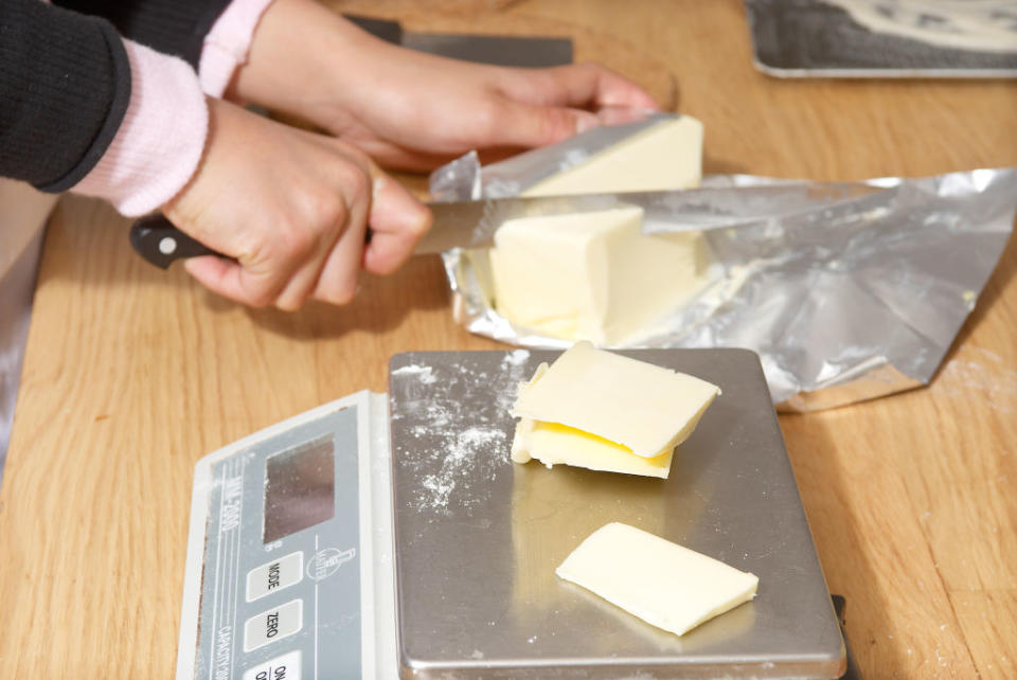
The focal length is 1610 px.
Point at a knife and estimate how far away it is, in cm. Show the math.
Position in the image: (501, 209)
Edges: (130, 240), (872, 188)
Size in the image = √((872 − 130)² + (240 − 188)²) = 744 px
Physical size ≈ 34.1 cm
Distance from the camera = focal length × physical size / size in the image = 1610 × 34.1 / 744 = 73.8 cm
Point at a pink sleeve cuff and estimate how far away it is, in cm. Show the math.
Position in the image: (152, 136)
Edges: (126, 214), (177, 59)
Size in the image = √((177 − 126)² + (214 − 59)²) = 163 px
Physical size ≈ 6.7 cm
Distance from the camera = focal length × physical size / size in the image = 1610 × 6.7 / 163 = 66.2 cm
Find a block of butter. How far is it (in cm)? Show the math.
Position in the image: (592, 274)
Edges: (493, 274), (705, 272)
Size in the image = √((705 − 493)² + (274 − 272)²) = 212 px
Physical size ≈ 9.7 cm
Distance from the camera = focal length × physical size / size in the image = 1610 × 9.7 / 212 = 73.7 cm
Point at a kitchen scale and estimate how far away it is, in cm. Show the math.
Position in the image: (488, 540)
Edges: (192, 546), (806, 530)
Size in the image = √((806 − 192)² + (546 − 530)²) = 614 px
Physical size ≈ 21.7 cm
Distance from the camera = focal length × physical size / size in the image = 1610 × 21.7 / 614 = 56.9 cm
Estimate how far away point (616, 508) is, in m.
0.568
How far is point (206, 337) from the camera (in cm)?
74.9
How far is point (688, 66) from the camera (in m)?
0.950
